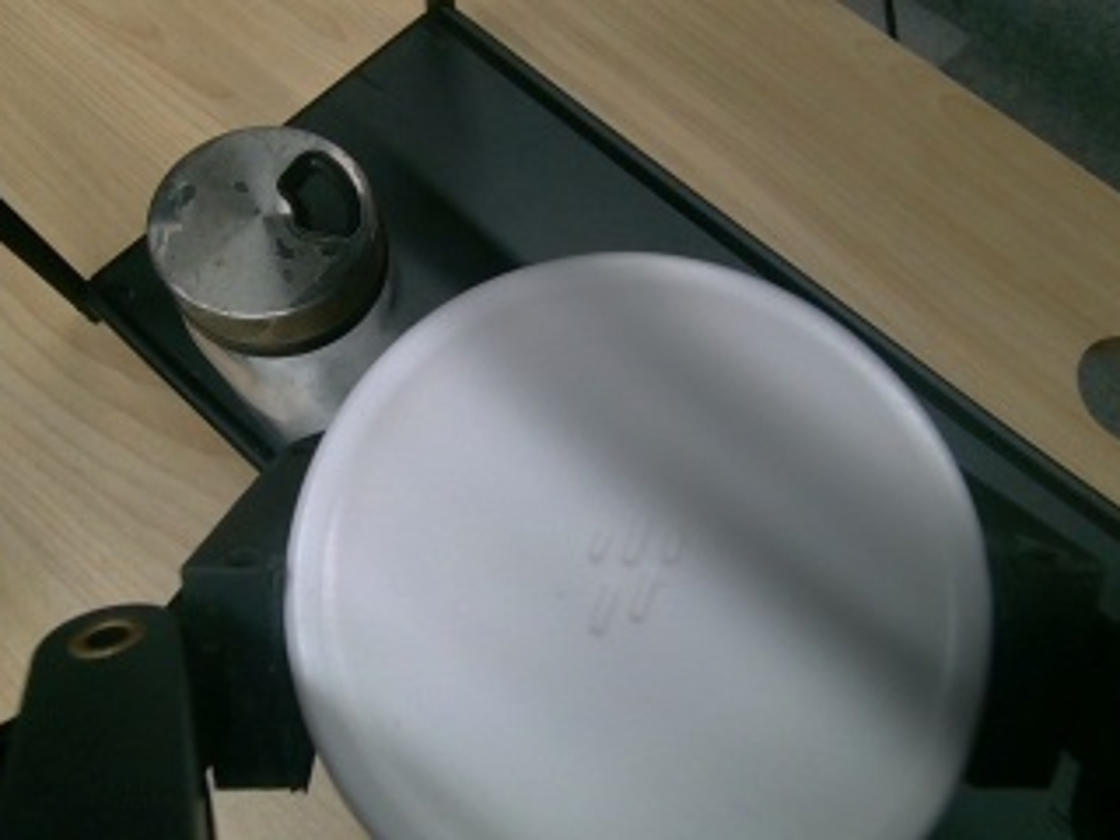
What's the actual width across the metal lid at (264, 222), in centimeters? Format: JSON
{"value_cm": 5.0}
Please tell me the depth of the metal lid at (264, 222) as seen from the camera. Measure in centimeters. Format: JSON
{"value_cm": 17.9}
